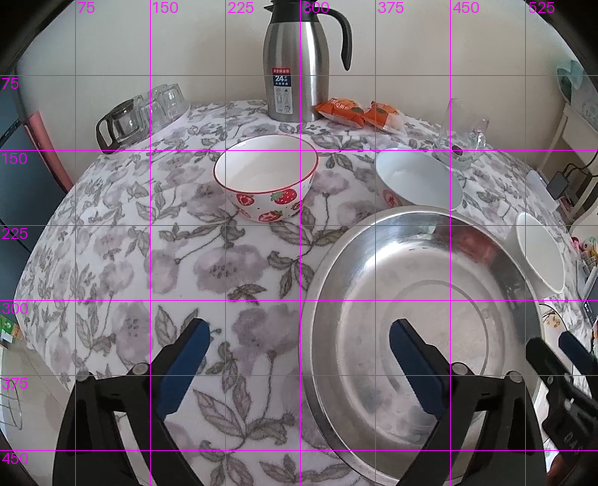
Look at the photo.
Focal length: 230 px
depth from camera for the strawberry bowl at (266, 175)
293 mm
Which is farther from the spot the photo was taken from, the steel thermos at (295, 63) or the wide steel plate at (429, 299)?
the steel thermos
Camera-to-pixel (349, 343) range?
157 mm
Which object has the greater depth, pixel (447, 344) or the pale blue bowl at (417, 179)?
the pale blue bowl at (417, 179)
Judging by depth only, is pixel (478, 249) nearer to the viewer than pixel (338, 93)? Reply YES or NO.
YES
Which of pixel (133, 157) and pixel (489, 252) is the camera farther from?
pixel (133, 157)
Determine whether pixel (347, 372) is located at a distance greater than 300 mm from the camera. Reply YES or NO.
NO
